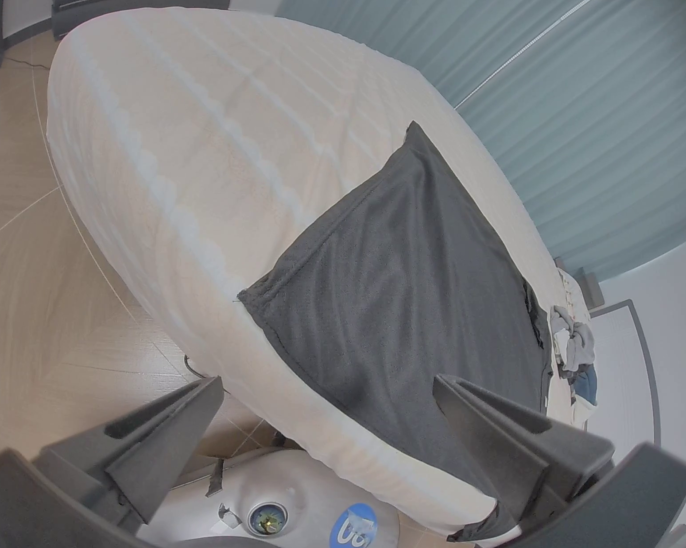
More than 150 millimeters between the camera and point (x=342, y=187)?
Yes.

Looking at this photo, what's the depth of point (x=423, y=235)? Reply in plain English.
246 millimeters, roughly.

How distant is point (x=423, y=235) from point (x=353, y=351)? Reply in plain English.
Estimated: 156 millimeters.

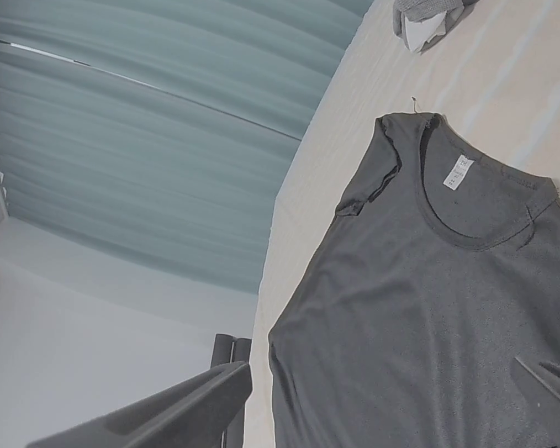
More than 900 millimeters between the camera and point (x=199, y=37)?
Yes.

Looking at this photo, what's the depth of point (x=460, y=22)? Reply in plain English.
271 millimeters, roughly.

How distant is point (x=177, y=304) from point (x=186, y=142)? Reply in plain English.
Estimated: 1386 millimeters.

